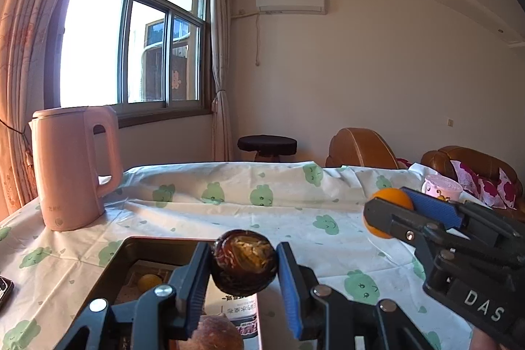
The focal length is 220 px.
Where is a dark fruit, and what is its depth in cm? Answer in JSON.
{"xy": [245, 261], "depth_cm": 10.4}
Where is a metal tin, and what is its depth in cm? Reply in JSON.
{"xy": [147, 247], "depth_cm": 24.4}
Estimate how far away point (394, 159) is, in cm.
116.0
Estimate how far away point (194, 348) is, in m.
0.124
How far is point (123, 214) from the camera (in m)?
0.371
